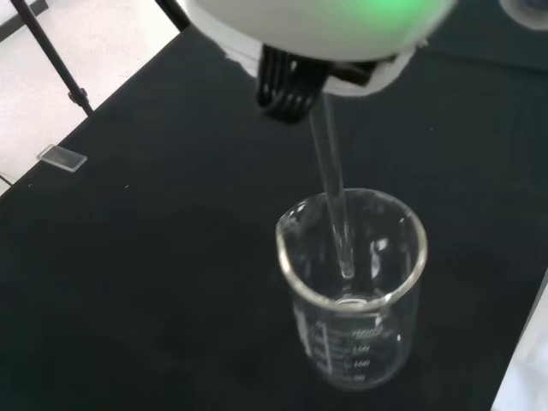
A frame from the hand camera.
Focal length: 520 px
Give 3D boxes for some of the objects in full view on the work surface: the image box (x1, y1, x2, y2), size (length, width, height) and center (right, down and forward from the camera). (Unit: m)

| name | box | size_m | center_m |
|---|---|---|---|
| glass beaker | [276, 189, 427, 390] | [0.067, 0.067, 0.099] | [0.043, 0.049, 0.280] |

